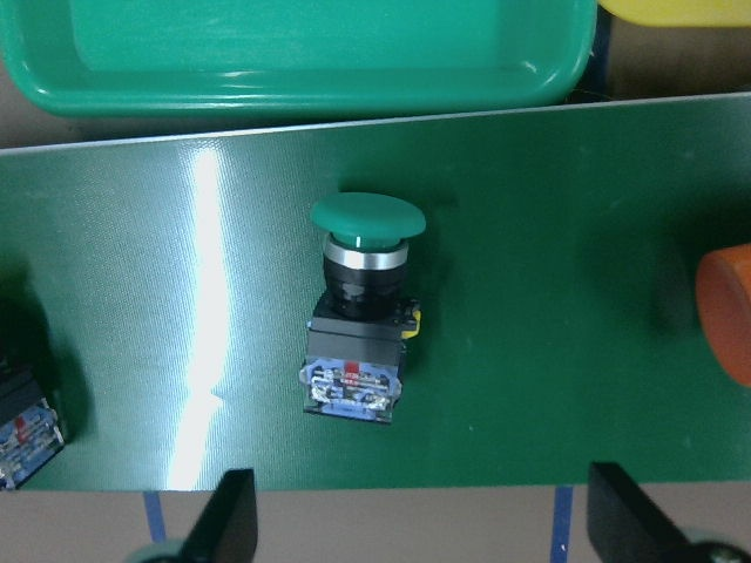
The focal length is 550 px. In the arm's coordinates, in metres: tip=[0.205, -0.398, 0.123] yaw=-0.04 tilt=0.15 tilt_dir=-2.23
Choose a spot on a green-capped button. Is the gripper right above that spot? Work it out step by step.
Green-capped button: pixel (366, 222)
Spot straight below the gripper: (420, 392)
Offset right in the picture: about -0.016 m
Offset up in the picture: about 0.071 m
Picture right, in the arm's axes = (cos(yaw), sin(yaw)) = (cos(-0.04), sin(-0.04)) = (0.999, -0.040)
Picture up, in the arm's axes = (-sin(yaw), cos(yaw)) = (0.040, 0.999)
Move = offset right * picture right + offset up * picture up = -0.016 * (0.999, -0.040) + 0.071 * (0.040, 0.999) = (-0.013, 0.072) m
New position = tip + move = (0.205, -0.398) + (-0.013, 0.072) = (0.192, -0.326) m
Distance to move = sqrt((-0.013)^2 + 0.072^2) = 0.073 m
Lined up (within 0.02 m)? 0.073 >= 0.02, so no
